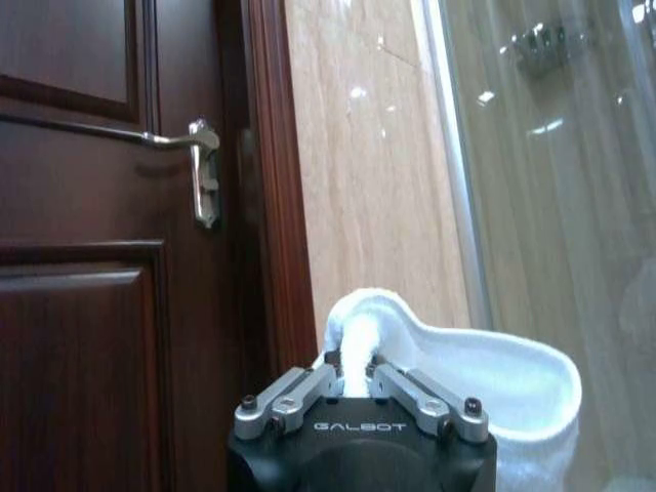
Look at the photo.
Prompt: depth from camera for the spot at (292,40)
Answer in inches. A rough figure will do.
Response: around 26 inches

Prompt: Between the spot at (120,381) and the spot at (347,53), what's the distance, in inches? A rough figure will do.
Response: around 25 inches

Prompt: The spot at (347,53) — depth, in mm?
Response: around 741 millimetres

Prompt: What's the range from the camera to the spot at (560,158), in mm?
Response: around 749 millimetres

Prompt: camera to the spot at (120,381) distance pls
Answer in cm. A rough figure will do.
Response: around 49 centimetres

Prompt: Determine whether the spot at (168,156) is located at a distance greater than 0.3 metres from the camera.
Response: yes

